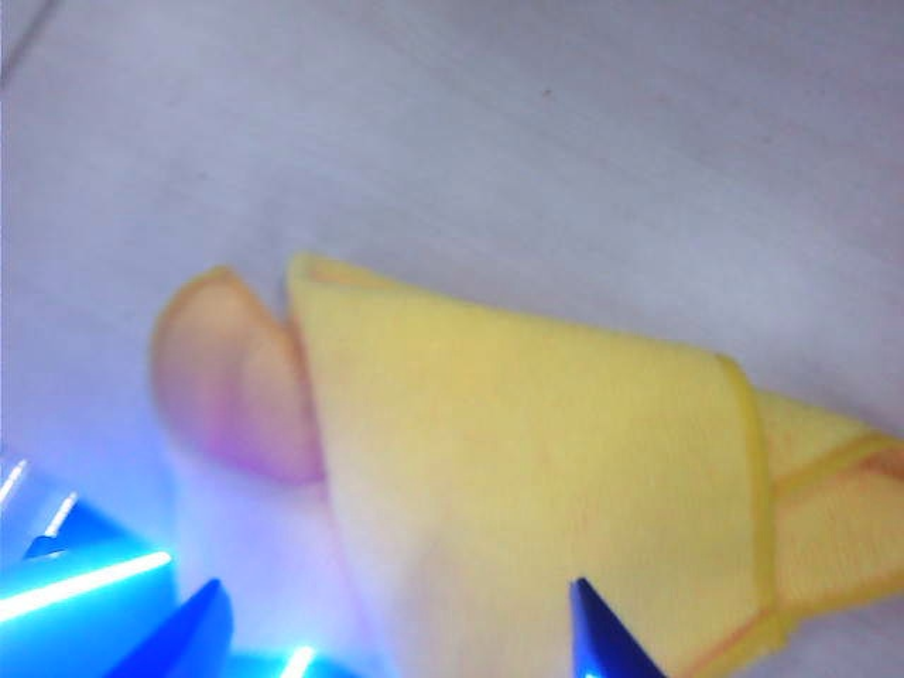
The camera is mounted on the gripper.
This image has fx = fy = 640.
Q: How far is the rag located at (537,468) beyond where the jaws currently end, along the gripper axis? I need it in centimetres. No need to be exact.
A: Along the gripper's pointing direction, the rag located at (537,468) lies ahead of the fingertips by 8cm.
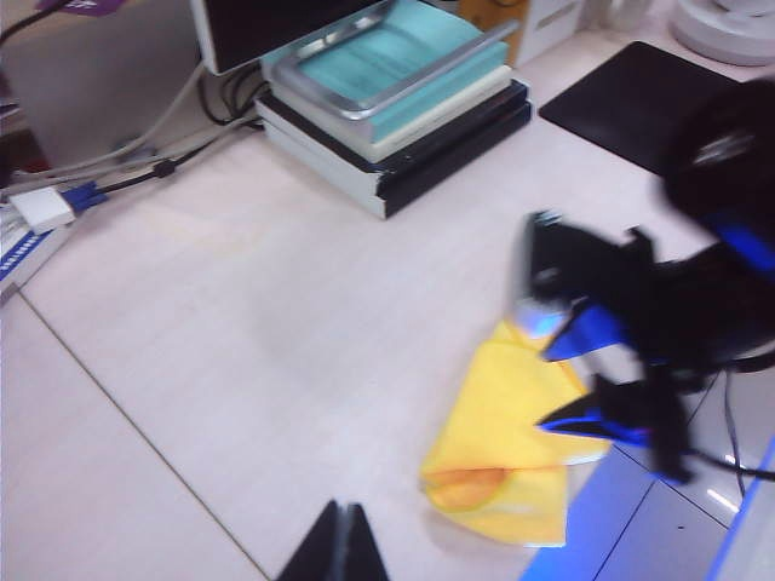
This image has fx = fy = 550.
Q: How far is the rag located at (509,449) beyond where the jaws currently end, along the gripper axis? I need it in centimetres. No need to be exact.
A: Along the gripper's pointing direction, the rag located at (509,449) lies ahead of the fingertips by 25cm.
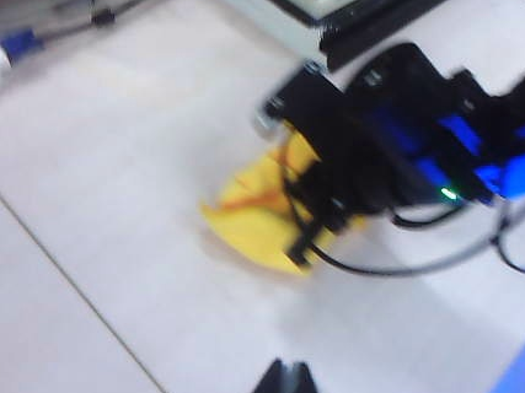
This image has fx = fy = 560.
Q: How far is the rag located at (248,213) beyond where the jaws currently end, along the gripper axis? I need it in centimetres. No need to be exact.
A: Along the gripper's pointing direction, the rag located at (248,213) lies ahead of the fingertips by 31cm.
